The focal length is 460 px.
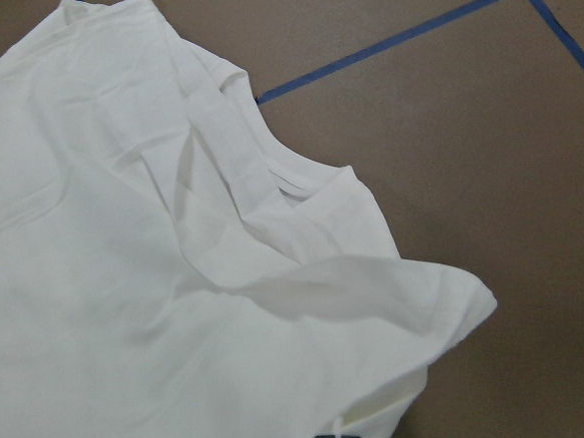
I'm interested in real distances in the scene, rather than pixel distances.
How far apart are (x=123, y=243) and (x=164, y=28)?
0.213 metres

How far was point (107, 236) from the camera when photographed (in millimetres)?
383

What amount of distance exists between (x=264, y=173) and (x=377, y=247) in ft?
0.373

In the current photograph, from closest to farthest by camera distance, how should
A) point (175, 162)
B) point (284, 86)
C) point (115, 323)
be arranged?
1. point (115, 323)
2. point (175, 162)
3. point (284, 86)

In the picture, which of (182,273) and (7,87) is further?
(7,87)

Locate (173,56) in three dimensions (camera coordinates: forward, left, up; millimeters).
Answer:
(427, 110, 151)

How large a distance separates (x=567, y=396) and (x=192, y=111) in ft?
1.170

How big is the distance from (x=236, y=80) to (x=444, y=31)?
0.195 m

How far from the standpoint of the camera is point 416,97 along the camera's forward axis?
40.1cm

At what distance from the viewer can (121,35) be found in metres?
0.442

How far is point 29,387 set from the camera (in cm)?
35.0

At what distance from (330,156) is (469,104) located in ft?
0.419

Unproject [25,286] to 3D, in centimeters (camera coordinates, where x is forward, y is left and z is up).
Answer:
(37.9, 21.7, -5.5)

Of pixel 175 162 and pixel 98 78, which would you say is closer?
pixel 175 162

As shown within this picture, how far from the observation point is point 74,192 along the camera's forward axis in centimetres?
40.1

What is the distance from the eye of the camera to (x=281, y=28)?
0.449 m

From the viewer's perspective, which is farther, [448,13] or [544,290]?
[448,13]

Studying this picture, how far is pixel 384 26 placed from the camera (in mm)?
428

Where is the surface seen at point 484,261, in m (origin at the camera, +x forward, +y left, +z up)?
(0.348, -0.146, -0.033)

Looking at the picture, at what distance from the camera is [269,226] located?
14.62 inches

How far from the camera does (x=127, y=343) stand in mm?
348

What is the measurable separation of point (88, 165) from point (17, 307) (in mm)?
130

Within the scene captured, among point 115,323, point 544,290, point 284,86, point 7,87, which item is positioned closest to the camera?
point 544,290
